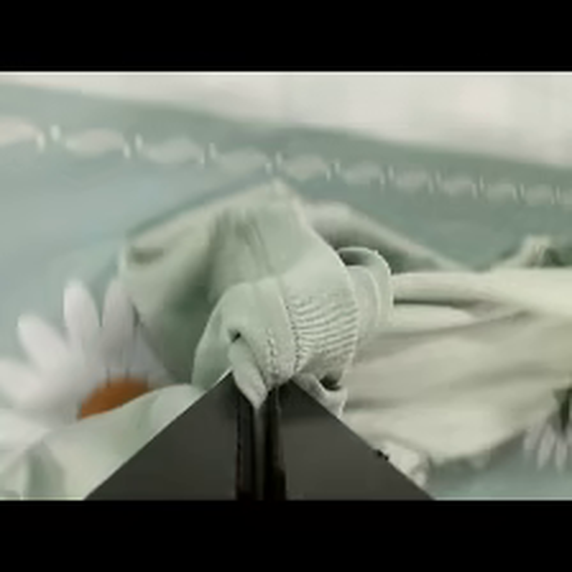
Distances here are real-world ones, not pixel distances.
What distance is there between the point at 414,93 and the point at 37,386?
0.243 meters

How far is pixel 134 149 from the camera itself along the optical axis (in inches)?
10.31

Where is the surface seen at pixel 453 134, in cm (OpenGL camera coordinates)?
(10.6, 9.2, -34.9)

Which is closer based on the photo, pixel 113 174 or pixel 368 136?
pixel 113 174

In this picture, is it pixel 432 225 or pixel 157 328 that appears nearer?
pixel 157 328

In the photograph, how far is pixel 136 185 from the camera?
0.865 ft

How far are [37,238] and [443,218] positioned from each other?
0.724ft

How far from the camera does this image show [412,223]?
340 millimetres

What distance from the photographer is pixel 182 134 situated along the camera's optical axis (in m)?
0.272

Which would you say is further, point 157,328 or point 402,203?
point 402,203

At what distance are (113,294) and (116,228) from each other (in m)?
0.028

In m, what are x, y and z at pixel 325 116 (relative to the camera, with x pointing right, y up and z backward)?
(0.030, 0.090, -0.307)

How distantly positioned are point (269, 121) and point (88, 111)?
0.085 meters

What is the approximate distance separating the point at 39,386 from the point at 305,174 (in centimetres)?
15.7

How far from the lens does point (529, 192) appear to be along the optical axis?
38.4 cm

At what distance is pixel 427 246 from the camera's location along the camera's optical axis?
1.140ft

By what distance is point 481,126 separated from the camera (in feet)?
1.178

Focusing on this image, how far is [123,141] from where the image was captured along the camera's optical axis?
26.0 centimetres

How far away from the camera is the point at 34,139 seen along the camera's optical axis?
243 mm

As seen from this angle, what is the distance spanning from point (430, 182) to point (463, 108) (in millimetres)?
49

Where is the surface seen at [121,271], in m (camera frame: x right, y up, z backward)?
(-0.062, 0.010, -0.262)
